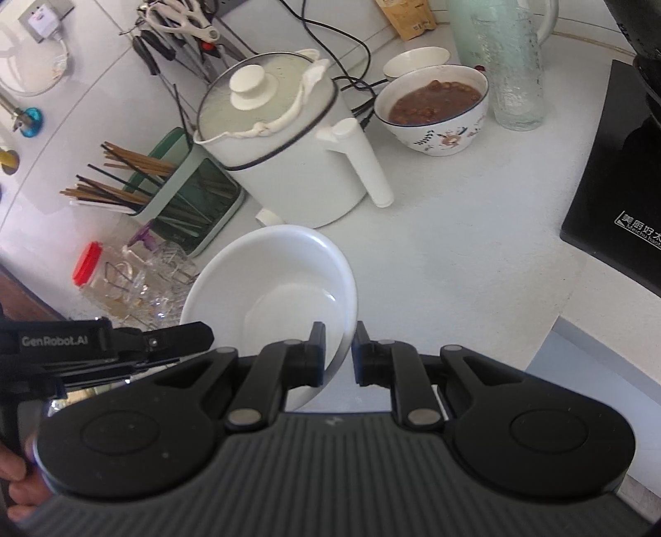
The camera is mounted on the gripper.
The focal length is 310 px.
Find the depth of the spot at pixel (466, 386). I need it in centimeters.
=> about 6.6 cm
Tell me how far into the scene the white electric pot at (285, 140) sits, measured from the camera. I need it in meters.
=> about 0.285 m
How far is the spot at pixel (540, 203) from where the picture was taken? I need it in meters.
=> about 0.267 m
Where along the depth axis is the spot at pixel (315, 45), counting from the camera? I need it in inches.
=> about 21.7 in
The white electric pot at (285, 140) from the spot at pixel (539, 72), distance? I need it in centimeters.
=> about 31.6 cm
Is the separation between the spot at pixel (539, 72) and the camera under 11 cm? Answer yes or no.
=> no
